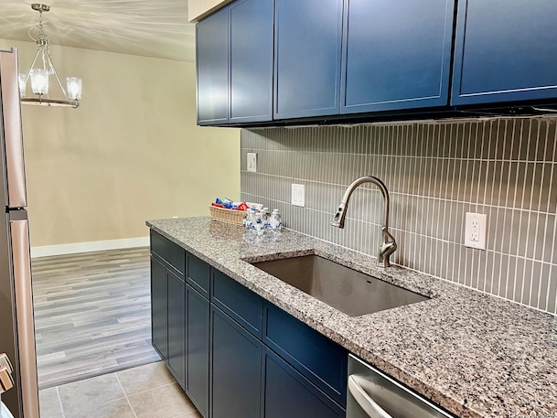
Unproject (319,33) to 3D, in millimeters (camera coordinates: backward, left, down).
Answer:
(-1706, -163, -696)

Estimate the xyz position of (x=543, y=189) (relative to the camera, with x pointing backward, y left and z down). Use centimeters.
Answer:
(-132, -80, -6)

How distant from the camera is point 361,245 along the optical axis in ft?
6.65

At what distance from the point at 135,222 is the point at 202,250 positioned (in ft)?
13.3

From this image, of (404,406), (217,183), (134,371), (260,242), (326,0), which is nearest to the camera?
(404,406)

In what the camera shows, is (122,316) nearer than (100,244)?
Yes

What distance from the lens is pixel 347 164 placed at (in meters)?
2.10

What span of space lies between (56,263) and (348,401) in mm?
4660

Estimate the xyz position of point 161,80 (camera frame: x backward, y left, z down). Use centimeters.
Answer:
(-571, 156, -171)

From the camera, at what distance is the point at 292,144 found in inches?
98.5

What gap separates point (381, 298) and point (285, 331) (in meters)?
0.48

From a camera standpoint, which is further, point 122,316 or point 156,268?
point 122,316

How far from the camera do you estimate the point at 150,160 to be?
5774mm

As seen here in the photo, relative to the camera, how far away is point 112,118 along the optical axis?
17.9 feet

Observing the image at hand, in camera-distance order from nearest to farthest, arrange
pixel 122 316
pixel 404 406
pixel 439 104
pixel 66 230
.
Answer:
pixel 404 406 → pixel 439 104 → pixel 122 316 → pixel 66 230

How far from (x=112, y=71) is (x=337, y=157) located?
14.0ft

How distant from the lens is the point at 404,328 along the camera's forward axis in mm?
1205

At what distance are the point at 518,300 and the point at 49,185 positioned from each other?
5.18 meters

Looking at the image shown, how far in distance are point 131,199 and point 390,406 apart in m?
5.21

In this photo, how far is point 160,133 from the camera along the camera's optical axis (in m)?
5.80

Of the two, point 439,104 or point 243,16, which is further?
point 243,16

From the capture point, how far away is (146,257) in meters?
5.32

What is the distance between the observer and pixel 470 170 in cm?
153
